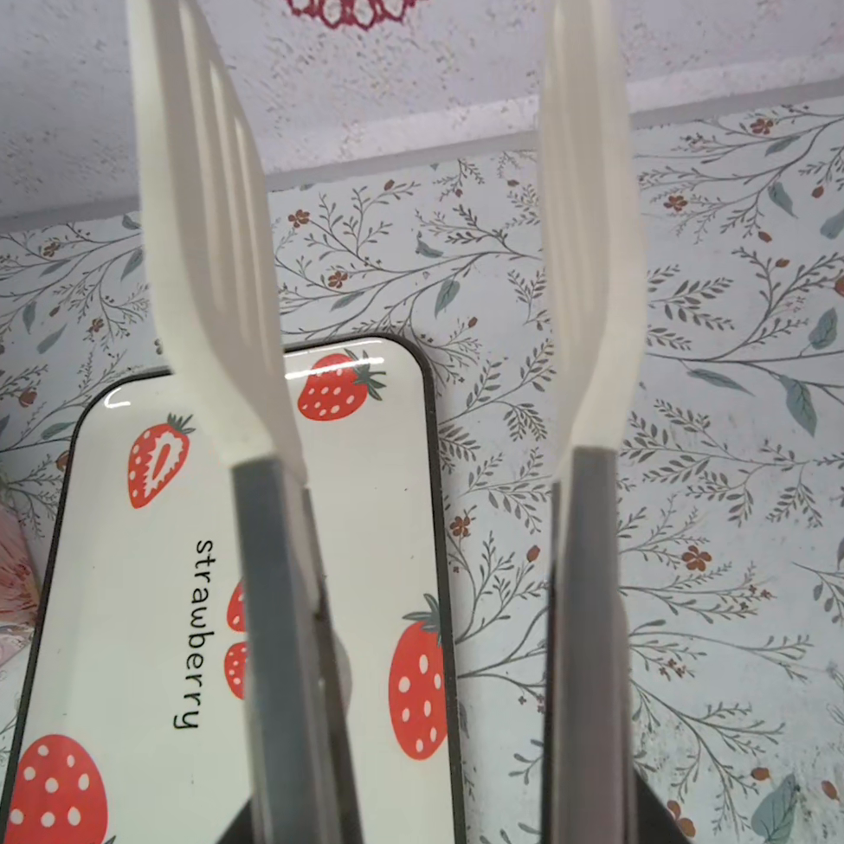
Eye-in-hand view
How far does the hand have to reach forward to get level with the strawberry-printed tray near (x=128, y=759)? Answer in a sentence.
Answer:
In the gripper's forward direction, the gap from the tips to the strawberry-printed tray near (x=128, y=759) measures 16.9 centimetres.
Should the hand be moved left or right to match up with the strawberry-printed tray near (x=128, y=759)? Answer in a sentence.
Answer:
With the gripper as reference, the strawberry-printed tray near (x=128, y=759) sits to the left.
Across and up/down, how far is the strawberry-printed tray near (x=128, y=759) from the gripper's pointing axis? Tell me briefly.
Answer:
Shift 18.8 centimetres left and 21.4 centimetres down.
